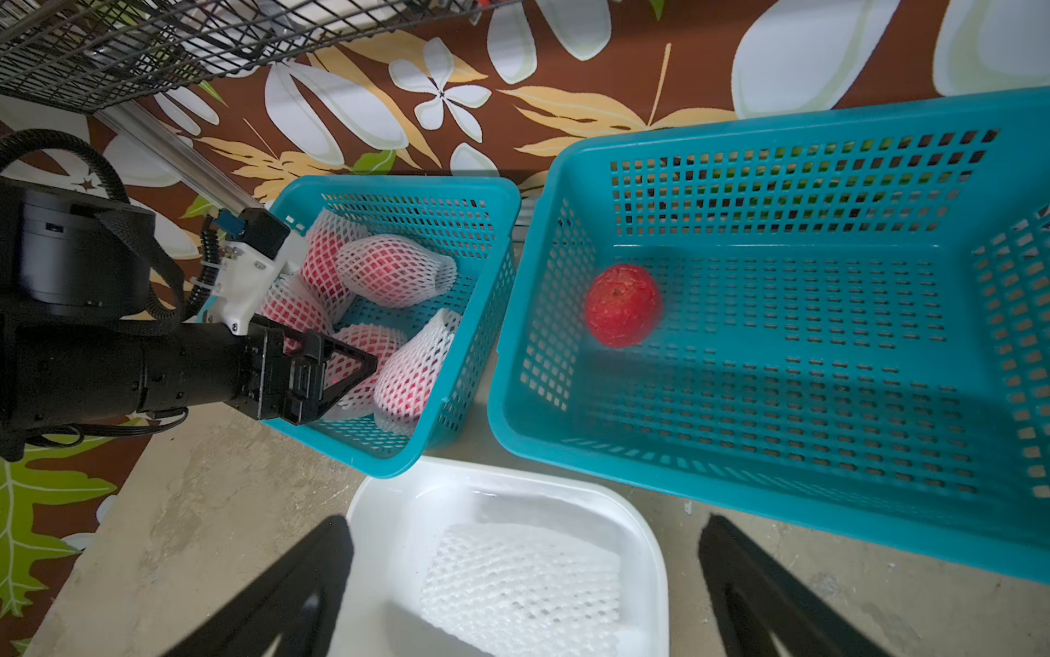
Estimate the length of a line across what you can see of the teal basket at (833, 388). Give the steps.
Real size ≈ 26.0 cm
Edge pixels: (769, 118), (769, 516)
Apparent size = 516 - 118 = 398 px
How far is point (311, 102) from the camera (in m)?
0.409
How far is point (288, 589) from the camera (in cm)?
7.2
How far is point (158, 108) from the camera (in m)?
0.498
